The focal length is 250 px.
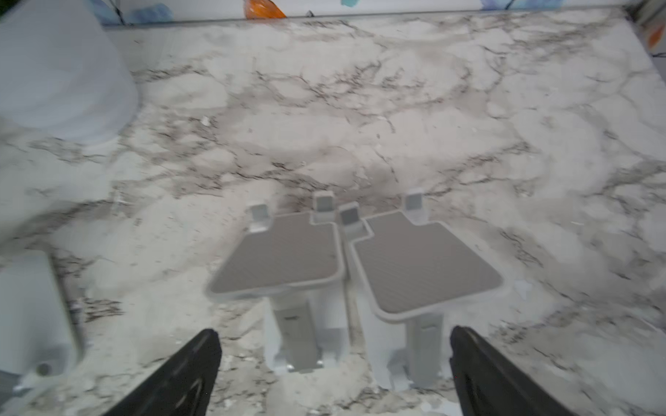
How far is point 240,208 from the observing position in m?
0.235

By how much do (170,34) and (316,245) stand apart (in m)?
0.356

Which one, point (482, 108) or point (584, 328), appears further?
point (482, 108)

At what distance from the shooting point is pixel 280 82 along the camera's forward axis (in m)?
0.287

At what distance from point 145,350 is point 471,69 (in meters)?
0.422

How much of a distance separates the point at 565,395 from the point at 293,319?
0.701 feet

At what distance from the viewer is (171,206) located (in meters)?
0.235

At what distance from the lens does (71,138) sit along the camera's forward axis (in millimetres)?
241

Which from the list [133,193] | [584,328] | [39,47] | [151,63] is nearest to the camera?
[39,47]

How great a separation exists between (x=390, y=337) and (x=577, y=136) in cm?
27.8

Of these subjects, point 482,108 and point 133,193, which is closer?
point 133,193

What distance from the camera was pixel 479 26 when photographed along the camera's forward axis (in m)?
0.321

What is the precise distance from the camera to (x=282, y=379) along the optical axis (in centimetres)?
18.9

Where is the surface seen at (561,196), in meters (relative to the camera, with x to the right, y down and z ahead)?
(0.220, -0.010, 0.239)

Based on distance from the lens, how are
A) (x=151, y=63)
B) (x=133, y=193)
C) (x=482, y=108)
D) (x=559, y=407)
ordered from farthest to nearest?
1. (x=151, y=63)
2. (x=482, y=108)
3. (x=133, y=193)
4. (x=559, y=407)

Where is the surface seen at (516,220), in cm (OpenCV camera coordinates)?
(17.1, 1.1, 23.1)

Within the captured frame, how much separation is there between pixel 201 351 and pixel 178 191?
0.647 feet

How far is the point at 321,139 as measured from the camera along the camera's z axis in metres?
0.260

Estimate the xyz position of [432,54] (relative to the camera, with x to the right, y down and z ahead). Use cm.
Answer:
(12.3, -17.8, 30.2)

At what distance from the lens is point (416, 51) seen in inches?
11.96

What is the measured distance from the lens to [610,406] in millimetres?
184

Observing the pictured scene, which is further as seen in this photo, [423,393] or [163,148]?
[163,148]

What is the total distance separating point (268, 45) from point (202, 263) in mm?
258
